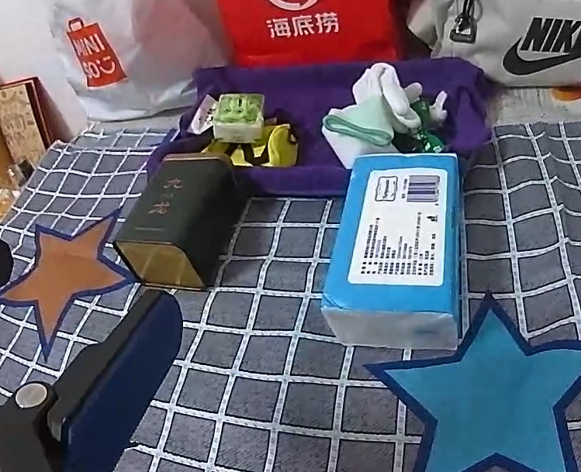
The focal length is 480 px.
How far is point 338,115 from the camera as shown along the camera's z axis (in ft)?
1.526

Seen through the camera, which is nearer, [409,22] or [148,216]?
[148,216]

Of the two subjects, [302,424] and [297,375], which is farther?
[297,375]

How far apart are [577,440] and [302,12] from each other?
540 mm

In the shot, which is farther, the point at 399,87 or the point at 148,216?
the point at 399,87

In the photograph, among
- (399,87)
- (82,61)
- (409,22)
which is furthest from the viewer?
(82,61)

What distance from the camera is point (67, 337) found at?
42.3 centimetres

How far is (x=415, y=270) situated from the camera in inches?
12.44

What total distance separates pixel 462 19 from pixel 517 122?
0.144 meters

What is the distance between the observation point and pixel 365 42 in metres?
0.557

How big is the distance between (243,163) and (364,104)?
0.146 meters

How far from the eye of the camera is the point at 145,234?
0.403m

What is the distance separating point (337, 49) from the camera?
574 mm

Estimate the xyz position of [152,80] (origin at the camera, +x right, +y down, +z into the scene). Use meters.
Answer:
(-0.194, -0.202, 0.608)

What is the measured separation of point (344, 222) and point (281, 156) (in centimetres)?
15.5

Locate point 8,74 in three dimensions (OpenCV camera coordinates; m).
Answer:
(-0.675, -0.331, 0.930)

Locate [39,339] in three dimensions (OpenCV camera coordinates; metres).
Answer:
(-0.255, 0.112, 0.430)

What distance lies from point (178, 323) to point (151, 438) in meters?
0.271

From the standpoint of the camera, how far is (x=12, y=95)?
921 millimetres

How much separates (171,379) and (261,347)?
80 mm

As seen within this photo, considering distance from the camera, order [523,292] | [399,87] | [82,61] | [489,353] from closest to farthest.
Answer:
[489,353]
[523,292]
[399,87]
[82,61]

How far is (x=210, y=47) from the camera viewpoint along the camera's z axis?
0.632 m

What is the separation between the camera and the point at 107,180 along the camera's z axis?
590mm
